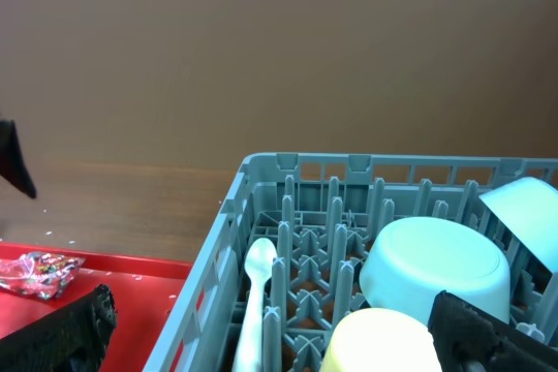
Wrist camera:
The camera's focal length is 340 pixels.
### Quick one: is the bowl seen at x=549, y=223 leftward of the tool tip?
no

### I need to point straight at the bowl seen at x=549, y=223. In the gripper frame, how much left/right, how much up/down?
Move 227 millimeters to the right and 71 millimeters down.

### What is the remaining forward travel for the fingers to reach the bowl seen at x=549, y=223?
165 millimeters more.

